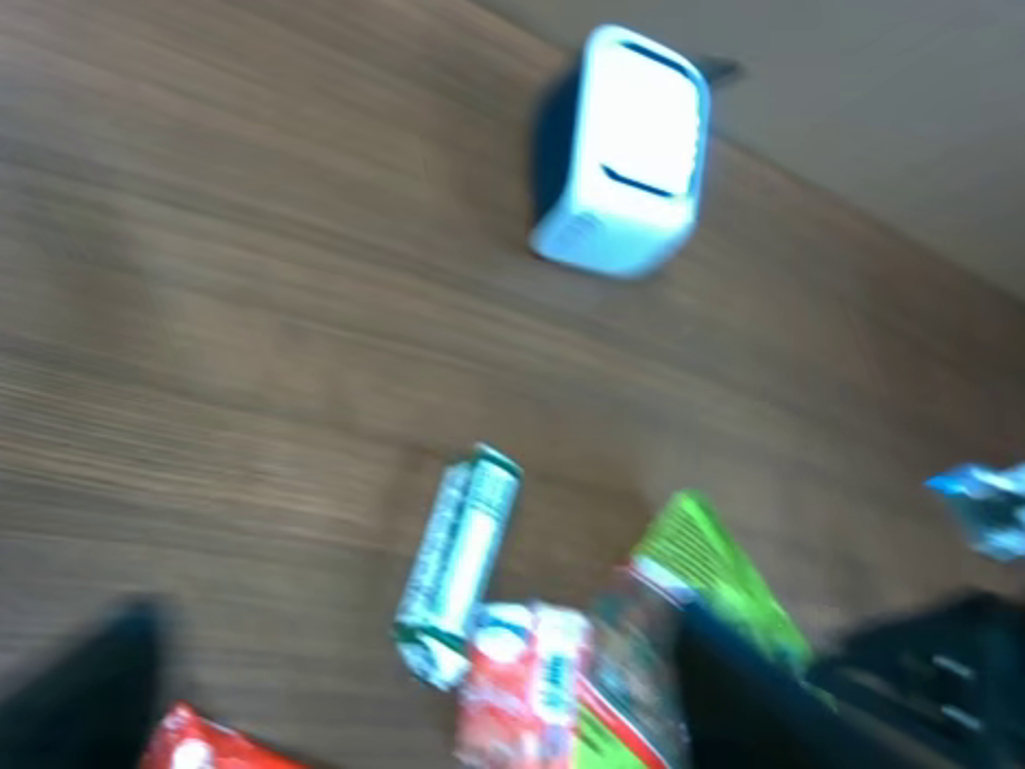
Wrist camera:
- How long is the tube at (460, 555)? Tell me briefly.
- It measures roughly 11.2 cm.
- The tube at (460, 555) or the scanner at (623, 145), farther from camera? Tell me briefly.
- That's the scanner.
